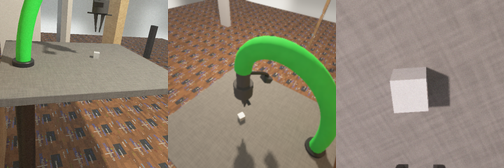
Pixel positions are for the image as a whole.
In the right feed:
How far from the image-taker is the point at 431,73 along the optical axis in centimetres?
27.3

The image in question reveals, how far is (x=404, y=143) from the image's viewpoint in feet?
0.99

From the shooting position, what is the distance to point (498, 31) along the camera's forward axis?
25.7cm

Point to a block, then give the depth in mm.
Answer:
(409, 89), 247 mm

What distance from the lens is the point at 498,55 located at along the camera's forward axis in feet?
0.87
